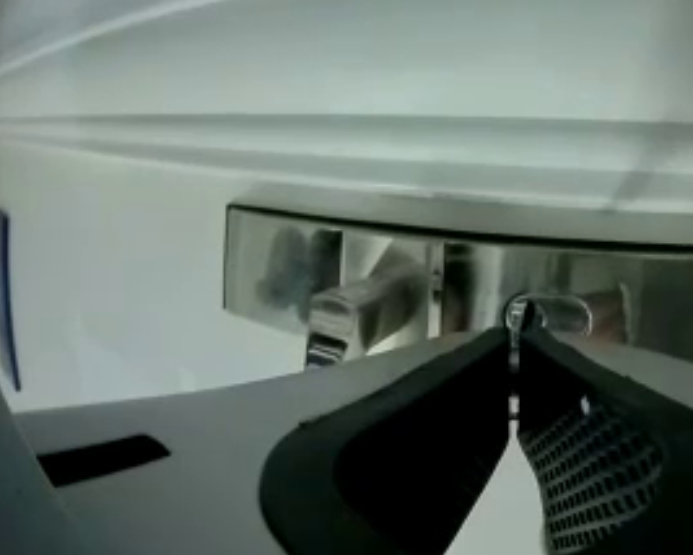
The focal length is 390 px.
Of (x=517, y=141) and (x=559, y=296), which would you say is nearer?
(x=517, y=141)

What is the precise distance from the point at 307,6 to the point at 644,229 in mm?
181

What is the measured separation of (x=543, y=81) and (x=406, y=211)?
0.310 feet

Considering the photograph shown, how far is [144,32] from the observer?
0.23 metres

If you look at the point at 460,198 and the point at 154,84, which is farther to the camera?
the point at 154,84

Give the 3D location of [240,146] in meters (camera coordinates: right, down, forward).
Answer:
(-0.059, -0.066, 0.212)

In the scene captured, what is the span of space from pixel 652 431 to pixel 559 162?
0.10m

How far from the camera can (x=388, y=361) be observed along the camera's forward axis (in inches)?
3.97

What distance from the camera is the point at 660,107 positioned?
9.4 cm

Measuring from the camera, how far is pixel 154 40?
230 millimetres

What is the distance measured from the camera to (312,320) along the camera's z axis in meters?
0.16

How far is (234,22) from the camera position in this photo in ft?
0.60

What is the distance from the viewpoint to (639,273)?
5.30 inches

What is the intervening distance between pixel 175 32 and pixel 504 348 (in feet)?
0.81

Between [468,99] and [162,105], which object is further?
[162,105]

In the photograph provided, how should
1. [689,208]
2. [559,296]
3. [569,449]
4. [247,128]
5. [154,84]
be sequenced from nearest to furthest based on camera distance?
[569,449], [689,208], [559,296], [247,128], [154,84]

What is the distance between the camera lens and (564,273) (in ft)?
0.50

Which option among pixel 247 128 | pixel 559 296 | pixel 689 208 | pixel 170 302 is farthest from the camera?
pixel 170 302

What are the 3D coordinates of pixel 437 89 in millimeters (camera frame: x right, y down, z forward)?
(32, -72, 138)

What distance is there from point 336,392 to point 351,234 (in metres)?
0.13

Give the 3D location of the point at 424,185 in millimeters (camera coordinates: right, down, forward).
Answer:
(31, -37, 159)

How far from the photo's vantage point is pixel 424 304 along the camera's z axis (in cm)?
19.1

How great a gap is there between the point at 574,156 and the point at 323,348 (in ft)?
0.39
